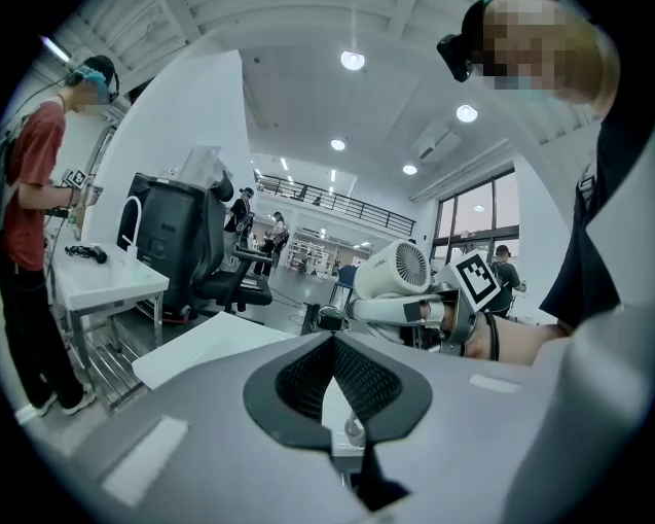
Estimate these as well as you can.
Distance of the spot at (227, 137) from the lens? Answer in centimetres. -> The spot at (227, 137) sits about 201.6 centimetres away.
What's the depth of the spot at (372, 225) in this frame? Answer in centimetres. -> The spot at (372, 225) sits about 601.0 centimetres away.
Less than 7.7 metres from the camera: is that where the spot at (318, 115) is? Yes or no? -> Yes.
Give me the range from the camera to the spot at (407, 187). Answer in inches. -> Depth: 224.7 inches.
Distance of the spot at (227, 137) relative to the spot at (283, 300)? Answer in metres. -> About 3.025 metres, straight-line.
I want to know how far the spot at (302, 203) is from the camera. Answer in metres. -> 5.847 metres from the camera.
